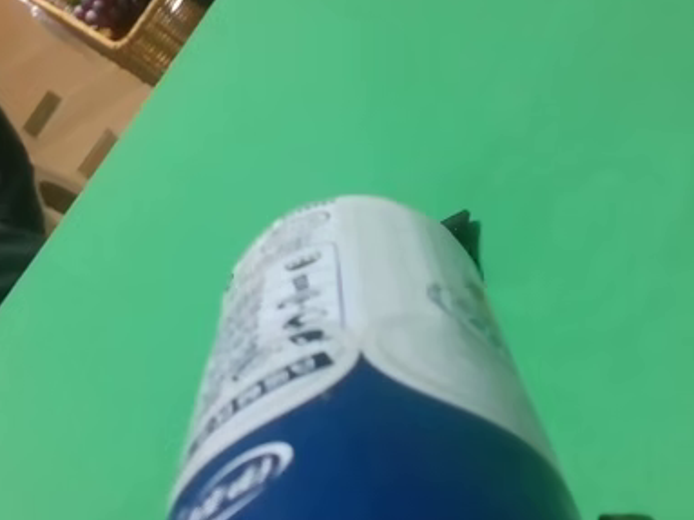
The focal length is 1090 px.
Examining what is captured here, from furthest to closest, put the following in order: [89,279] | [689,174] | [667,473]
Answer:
[89,279], [689,174], [667,473]

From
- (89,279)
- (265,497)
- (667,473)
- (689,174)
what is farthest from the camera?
(89,279)

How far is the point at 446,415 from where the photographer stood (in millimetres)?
108

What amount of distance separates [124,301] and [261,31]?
0.638 ft

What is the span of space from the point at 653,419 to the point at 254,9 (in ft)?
1.43

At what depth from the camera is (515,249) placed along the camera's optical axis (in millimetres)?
455

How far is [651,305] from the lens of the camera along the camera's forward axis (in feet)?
1.30

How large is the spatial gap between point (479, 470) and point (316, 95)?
529 millimetres

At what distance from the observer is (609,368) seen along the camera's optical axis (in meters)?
0.39

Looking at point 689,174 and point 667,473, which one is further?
point 689,174

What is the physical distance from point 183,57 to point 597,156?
37.4cm

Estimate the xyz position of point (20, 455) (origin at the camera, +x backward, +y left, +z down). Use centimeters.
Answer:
(-61.7, 18.5, 11.1)

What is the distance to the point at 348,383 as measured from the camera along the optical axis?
11.1cm

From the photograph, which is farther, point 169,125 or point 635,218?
point 169,125

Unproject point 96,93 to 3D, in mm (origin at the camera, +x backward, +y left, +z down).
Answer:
(-2738, 624, -415)

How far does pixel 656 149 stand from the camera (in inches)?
17.13

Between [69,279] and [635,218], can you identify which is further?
[69,279]

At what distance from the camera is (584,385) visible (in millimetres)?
396

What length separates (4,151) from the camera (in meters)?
1.46

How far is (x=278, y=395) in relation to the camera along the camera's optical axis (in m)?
0.11

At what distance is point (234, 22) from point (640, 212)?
1.243 ft

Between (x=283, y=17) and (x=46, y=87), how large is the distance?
244.1 centimetres

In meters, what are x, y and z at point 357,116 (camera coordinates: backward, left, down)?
(-0.578, -0.006, -0.075)
